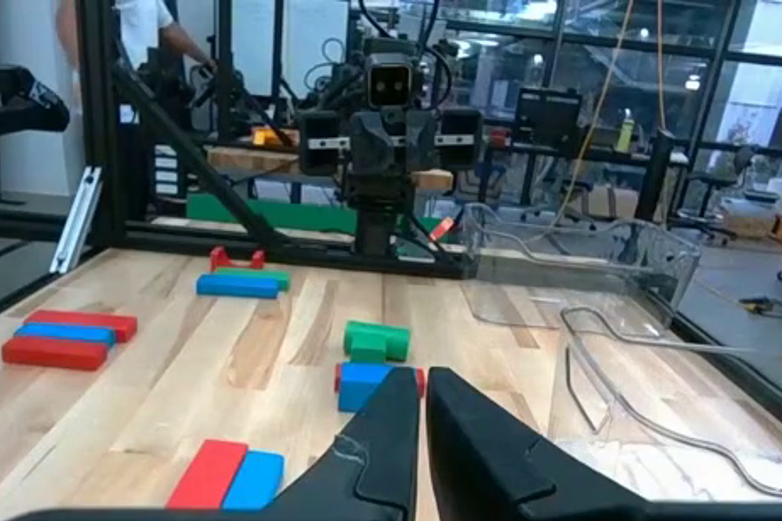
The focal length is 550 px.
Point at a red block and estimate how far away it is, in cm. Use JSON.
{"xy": [214, 467], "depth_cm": 33.0}
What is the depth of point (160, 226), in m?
0.780
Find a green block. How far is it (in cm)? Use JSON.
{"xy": [282, 277], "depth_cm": 65.2}
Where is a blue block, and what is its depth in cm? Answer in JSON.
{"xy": [217, 285], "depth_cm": 62.1}
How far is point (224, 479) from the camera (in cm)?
32.1
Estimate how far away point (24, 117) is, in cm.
78.0
